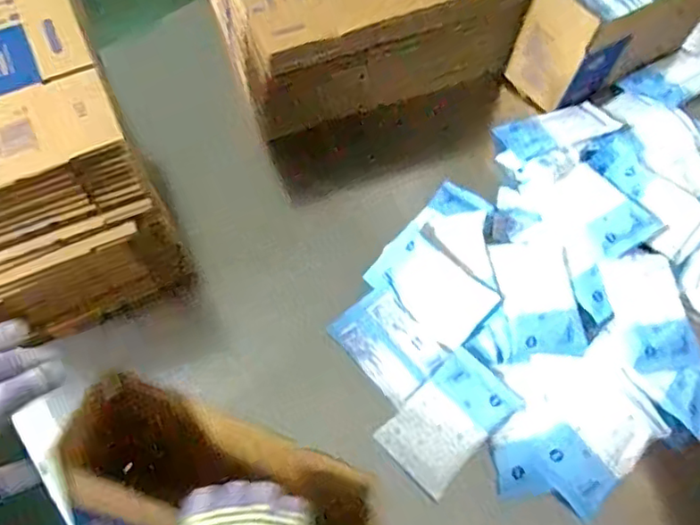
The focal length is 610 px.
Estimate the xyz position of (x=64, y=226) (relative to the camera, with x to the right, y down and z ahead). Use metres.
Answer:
(-0.270, -0.034, 0.574)

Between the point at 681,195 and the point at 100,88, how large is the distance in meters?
0.67

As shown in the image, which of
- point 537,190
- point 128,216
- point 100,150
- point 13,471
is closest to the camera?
point 13,471

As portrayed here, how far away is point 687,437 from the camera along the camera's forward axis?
2.077ft

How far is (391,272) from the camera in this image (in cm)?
71.4

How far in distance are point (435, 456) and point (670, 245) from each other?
389mm

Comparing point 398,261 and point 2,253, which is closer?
point 2,253

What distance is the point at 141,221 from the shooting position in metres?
0.60

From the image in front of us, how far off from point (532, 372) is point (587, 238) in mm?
177

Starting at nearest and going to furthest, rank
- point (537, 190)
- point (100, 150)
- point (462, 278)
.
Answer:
point (100, 150) → point (462, 278) → point (537, 190)

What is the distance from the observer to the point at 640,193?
0.76 meters

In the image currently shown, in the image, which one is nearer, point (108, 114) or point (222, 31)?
point (108, 114)

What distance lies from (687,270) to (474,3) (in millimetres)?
421

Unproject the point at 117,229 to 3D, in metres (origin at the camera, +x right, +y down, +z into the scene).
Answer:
(-0.227, -0.032, 0.593)

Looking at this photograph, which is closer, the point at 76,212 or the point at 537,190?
the point at 76,212

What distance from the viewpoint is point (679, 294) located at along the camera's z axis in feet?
2.30

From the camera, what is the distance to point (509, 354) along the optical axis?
66.2 cm

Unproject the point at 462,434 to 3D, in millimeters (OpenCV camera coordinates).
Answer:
(115, 174, 615)

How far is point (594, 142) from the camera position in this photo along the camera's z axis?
79.0 cm

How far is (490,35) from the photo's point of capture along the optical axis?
820 mm

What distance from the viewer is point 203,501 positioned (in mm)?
420

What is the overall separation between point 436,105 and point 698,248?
0.41m

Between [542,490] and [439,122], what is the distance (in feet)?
1.79
